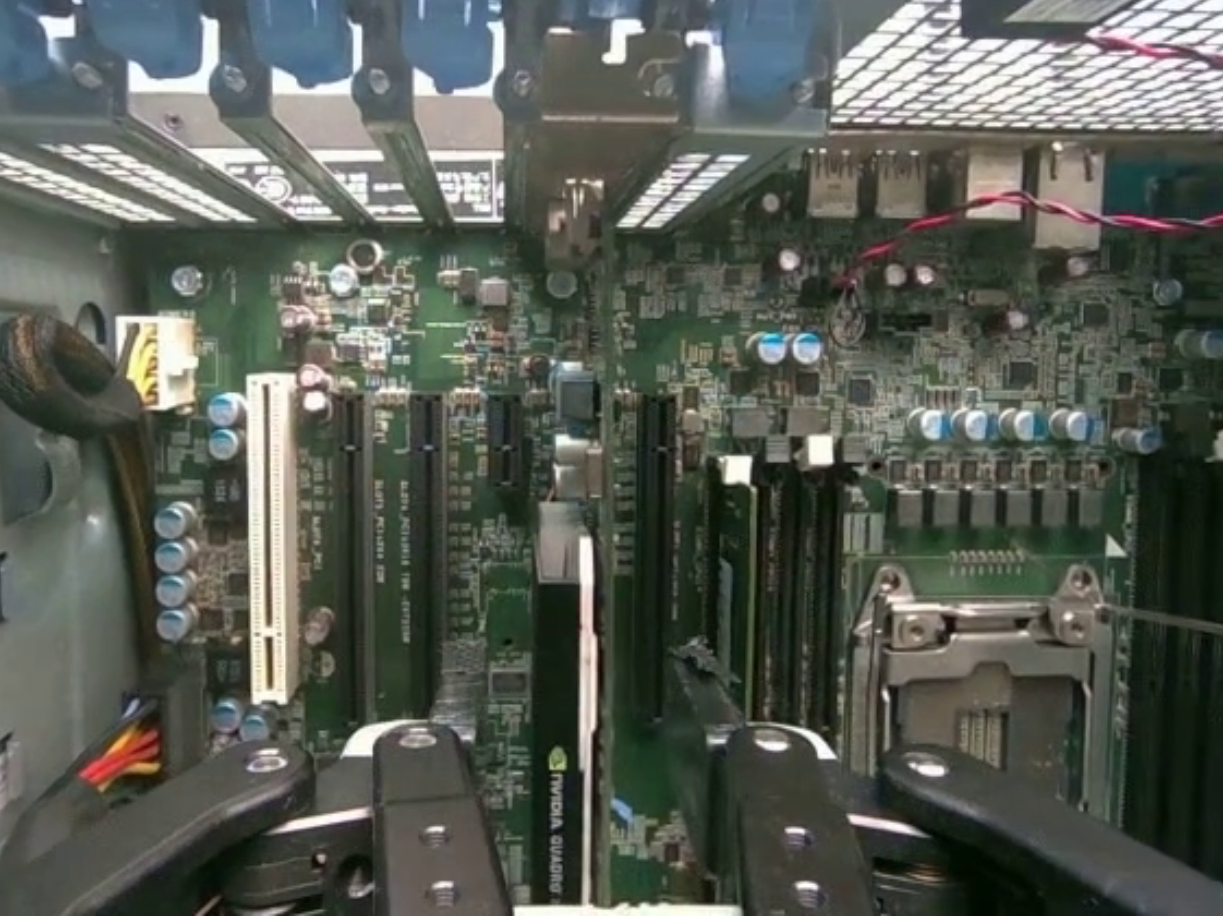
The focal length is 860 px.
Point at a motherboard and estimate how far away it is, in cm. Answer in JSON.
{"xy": [842, 474], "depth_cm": 22.5}
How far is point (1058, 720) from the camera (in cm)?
24.3
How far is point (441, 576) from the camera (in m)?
0.235
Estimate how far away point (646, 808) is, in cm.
24.1
